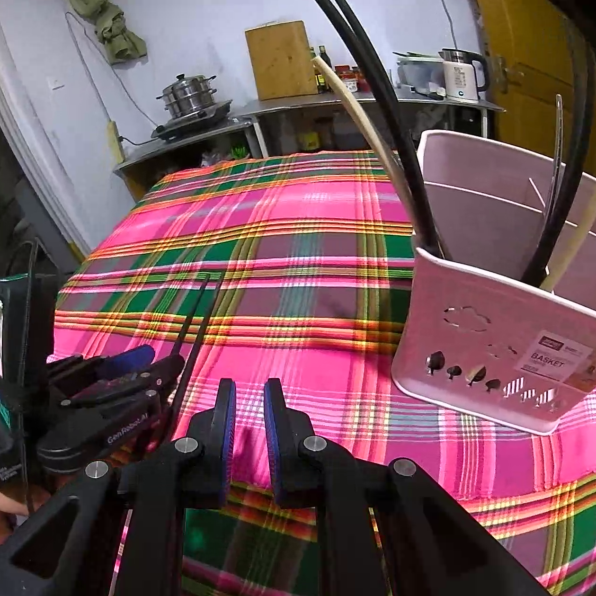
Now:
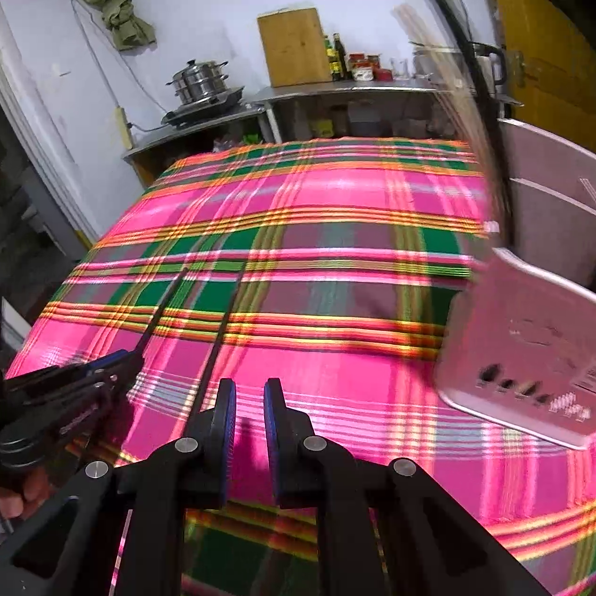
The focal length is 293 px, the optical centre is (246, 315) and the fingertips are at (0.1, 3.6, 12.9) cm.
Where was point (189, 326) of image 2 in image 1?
[172, 329]
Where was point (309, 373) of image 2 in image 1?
[275, 367]
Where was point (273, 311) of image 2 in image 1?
[247, 314]
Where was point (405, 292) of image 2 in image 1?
[367, 295]
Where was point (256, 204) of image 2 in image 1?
[236, 218]
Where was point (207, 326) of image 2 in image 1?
[189, 329]
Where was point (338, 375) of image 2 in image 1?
[301, 368]
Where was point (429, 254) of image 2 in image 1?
[390, 259]
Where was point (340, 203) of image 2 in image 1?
[312, 215]
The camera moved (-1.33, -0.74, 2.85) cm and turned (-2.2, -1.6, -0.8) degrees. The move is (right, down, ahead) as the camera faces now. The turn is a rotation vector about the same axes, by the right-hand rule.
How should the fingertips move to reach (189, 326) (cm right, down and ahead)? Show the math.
In image 1: (172, 329)
Lens distortion: small
Without the rotation = (172, 329) rotated by (2.2, 1.6, 0.8) degrees = (181, 317)
Shift in y = 317 - 326 = -9 px, too small to triangulate
Depth by eye ≈ 24.5 cm
Right of the camera = (x - centre x) * depth / focal length = (189 - 246) * 24.5 / 293 = -4.8 cm
Down from the camera = (y - centre y) * depth / focal length = (326 - 315) * 24.5 / 293 = 0.9 cm
Offset = (right, down, depth) - fingertips = (-4.8, 0.9, 24.5) - (0.1, 3.6, 12.9) = (-4.9, -2.7, 11.6) cm
If I closed now, would that point be between the fingertips? no
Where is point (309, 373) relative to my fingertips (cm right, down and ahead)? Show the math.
In image 1: (275, 367)
Lens distortion: small
Without the rotation = (275, 367) rotated by (2.2, 1.6, 0.8) degrees = (282, 356)
Shift in x = 282 - 309 = -27 px
Pixels from centre = 282 - 246 = 36 px
Depth = (focal length * move right - pixels from centre * move ahead) / shift = (293 * (-1.33) - 36 * 2.85) / (-27) = (-389.69 - 102.6) / (-27) = -492.29 / (-27) = 18.2 cm
Right of the camera ≈ 4.1 cm
Down from the camera ≈ 3.8 cm
Offset = (right, down, depth) - fingertips = (4.1, 3.8, 18.2) - (0.1, 3.6, 12.9) = (4.0, 0.2, 5.3) cm
If I closed now, would that point be between the fingertips? no
